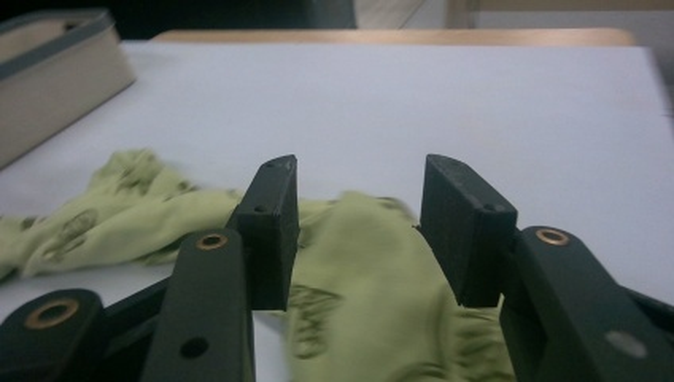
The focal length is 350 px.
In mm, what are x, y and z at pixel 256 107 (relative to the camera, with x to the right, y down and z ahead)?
(-88, -91, 380)

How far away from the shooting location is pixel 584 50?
35.6cm

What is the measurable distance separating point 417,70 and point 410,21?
224.7 centimetres

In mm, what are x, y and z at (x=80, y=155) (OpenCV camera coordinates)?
(-276, -38, 370)

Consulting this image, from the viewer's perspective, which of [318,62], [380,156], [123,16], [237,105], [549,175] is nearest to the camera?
[549,175]

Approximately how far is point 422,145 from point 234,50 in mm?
376

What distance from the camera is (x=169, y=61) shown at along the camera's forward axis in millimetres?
538

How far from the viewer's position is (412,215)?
23.1cm

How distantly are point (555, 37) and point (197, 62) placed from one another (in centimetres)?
48.6

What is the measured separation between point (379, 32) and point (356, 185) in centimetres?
36.0

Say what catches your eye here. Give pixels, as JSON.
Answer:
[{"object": "cloth", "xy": [358, 271]}]

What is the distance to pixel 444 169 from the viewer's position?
0.309 feet

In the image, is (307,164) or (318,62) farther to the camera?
(318,62)

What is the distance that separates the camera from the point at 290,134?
0.329 meters

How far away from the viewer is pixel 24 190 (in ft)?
1.110

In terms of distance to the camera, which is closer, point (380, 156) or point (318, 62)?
point (380, 156)

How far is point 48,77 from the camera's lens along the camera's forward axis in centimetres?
39.3

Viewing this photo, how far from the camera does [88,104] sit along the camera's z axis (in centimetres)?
44.0
